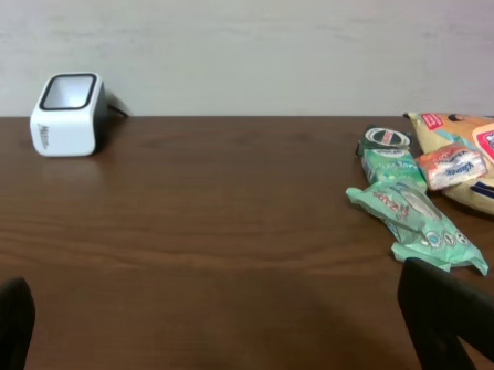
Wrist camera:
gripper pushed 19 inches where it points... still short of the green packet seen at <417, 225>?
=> no
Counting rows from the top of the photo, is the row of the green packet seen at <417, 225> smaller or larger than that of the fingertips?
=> smaller
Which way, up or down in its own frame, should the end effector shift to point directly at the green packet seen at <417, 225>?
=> down
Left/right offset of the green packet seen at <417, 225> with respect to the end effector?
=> 7.3 inches right
